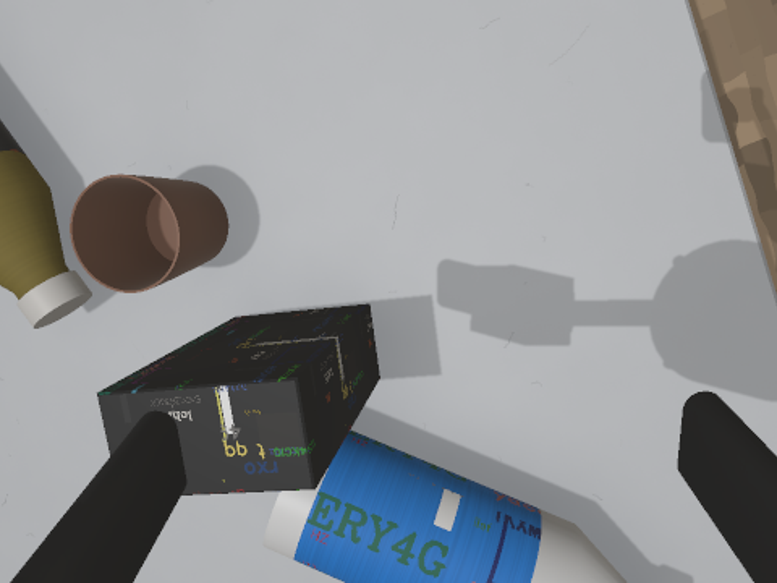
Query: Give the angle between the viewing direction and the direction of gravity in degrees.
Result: 15
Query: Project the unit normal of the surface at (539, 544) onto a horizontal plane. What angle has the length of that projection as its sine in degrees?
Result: 61
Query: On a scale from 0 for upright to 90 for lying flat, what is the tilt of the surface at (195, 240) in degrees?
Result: 3
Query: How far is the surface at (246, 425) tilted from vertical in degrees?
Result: 90
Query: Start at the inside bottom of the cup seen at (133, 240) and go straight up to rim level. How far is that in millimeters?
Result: 53
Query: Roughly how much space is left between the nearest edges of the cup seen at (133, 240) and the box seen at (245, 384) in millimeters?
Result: 27
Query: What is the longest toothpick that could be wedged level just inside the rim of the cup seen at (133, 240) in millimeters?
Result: 47
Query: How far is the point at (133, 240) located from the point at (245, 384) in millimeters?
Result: 142
